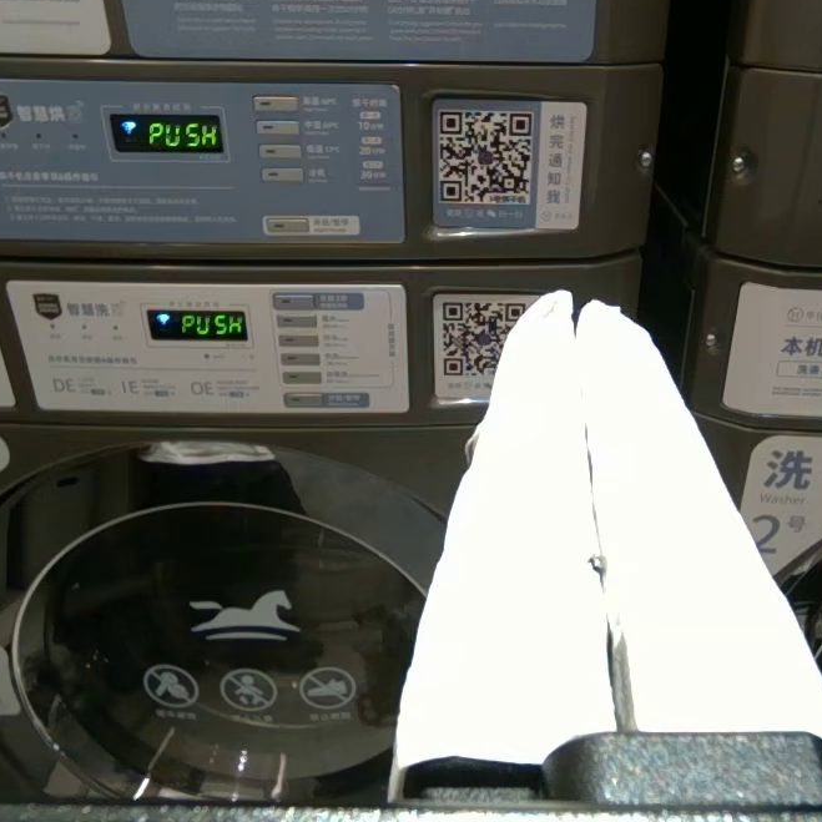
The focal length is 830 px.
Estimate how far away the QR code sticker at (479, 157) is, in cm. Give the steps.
Physical size ~ 6.3 cm
Endpoints: (438, 157), (533, 157)
Size in pixels = 533 - 438 = 95 px
Depth = focal length * physical size / size in pixels = 830 * 6.3 / 95 = 55.0 cm
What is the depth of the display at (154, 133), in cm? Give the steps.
Physical size ~ 6.9 cm
Endpoints: (112, 133), (221, 134)
Size in pixels = sqrt((221 - 112)**2 + (134 - 133)**2) = 109 px
Depth = focal length * physical size / size in pixels = 830 * 6.9 / 109 = 52.5 cm
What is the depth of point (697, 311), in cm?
63.6
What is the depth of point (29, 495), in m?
0.68
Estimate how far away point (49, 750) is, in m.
0.81
